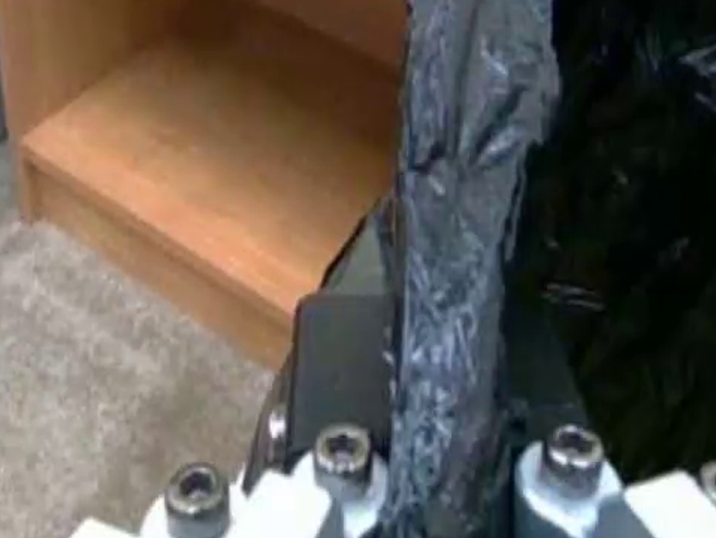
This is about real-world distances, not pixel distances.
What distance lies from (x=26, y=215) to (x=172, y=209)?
0.159m

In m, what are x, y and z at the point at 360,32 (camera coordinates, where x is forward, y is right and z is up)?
(0.781, 0.003, 0.190)

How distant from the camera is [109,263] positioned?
2.095 feet

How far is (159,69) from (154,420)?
0.279 metres

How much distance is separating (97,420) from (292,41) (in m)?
0.375

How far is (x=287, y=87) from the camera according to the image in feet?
2.360

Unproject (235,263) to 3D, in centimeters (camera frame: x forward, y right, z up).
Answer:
(56.8, -9.6, 0.4)

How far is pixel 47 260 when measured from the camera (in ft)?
2.063

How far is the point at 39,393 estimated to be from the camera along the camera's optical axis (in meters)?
0.548

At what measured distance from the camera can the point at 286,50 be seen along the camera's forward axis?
0.760 meters

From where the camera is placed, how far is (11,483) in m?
0.501

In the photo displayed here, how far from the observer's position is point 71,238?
0.650 meters

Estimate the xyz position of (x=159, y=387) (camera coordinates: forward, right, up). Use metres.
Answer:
(0.570, -0.156, -0.070)

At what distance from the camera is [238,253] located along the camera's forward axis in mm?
574

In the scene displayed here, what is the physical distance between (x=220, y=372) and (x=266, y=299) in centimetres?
7.2

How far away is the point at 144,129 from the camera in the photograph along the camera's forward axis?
2.115 ft
